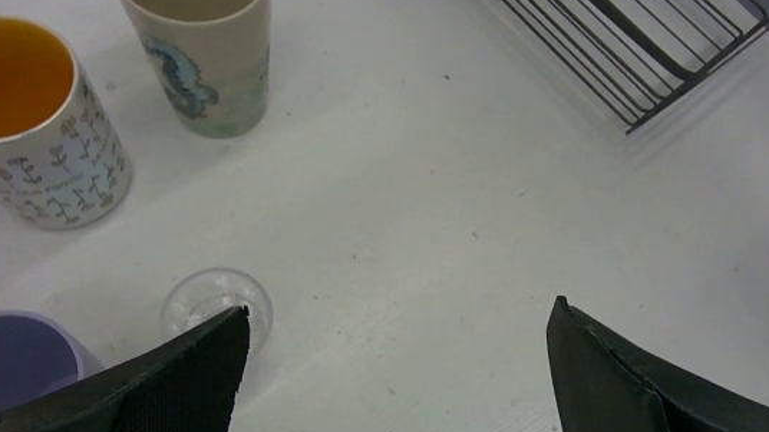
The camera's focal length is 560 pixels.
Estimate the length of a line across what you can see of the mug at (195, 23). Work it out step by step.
Actual size ≈ 8.0 cm
Endpoints: (131, 21), (269, 26)
Size in the image = √((269 − 131)² + (26 − 21)²) = 138 px
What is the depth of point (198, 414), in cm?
11.7
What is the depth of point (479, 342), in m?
0.431
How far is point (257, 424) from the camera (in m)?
0.377
